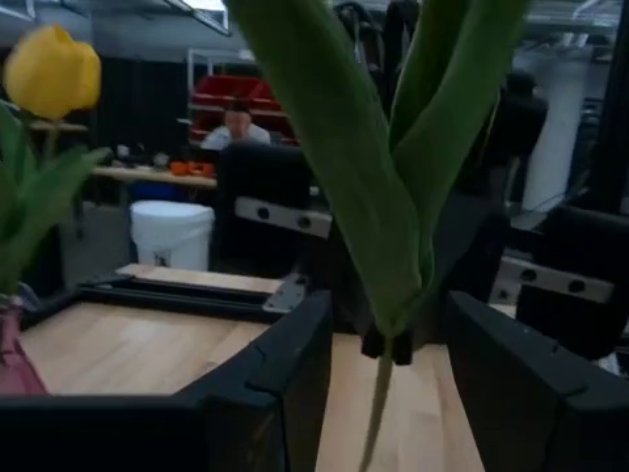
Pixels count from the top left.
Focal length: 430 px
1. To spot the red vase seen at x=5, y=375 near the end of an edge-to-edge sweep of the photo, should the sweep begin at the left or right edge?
Right
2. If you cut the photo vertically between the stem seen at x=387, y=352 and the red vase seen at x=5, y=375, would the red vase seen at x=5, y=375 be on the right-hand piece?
No
